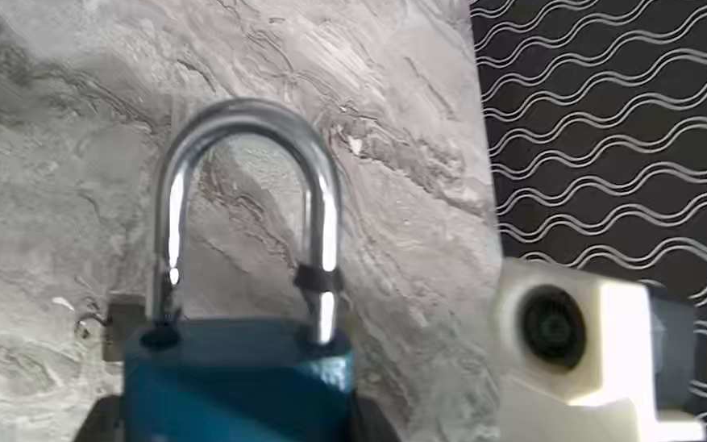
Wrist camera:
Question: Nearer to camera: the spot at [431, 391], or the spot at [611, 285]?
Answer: The spot at [611, 285] is closer to the camera.

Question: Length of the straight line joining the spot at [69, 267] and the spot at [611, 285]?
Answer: Around 28.5 cm, point to point.

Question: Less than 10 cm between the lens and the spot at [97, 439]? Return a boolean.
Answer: True

